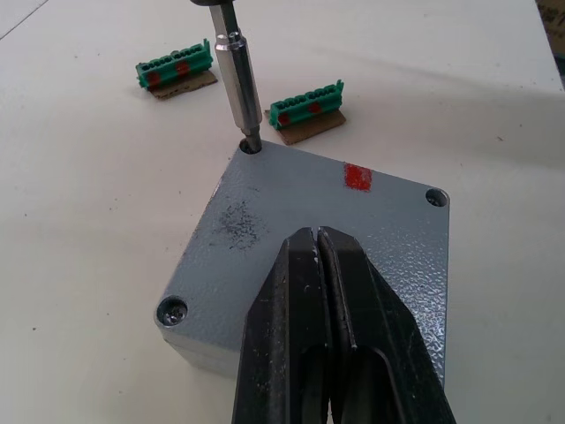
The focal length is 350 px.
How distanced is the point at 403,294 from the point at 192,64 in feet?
0.62

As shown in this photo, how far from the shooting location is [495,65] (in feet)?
0.87

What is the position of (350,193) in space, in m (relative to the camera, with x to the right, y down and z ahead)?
(0.022, -0.006, 0.118)

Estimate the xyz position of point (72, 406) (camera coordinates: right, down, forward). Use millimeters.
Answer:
(-75, 70, 123)

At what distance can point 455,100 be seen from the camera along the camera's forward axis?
9.38 inches

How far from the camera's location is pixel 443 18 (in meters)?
0.30

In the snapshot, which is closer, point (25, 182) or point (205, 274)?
point (205, 274)

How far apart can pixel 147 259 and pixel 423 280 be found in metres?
0.12

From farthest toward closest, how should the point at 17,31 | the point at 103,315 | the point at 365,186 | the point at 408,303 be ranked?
1. the point at 17,31
2. the point at 103,315
3. the point at 365,186
4. the point at 408,303

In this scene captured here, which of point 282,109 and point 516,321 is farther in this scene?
point 282,109

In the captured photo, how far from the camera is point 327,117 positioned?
0.21m

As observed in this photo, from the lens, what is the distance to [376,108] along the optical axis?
0.23 metres

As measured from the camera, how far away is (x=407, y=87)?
24.0 centimetres

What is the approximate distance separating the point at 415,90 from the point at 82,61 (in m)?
0.22

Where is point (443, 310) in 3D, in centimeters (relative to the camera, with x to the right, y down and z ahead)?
(4.4, 2.8, 9.6)

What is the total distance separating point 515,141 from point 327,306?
218 millimetres

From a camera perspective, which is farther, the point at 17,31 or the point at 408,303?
the point at 17,31

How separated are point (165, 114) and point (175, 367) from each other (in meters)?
0.14

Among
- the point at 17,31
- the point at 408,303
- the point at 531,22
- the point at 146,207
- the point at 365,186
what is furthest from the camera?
the point at 531,22

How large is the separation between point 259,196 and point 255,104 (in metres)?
0.03

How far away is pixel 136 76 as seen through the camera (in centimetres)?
22.1

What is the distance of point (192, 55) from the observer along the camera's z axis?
213 millimetres

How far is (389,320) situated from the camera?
0.212 ft
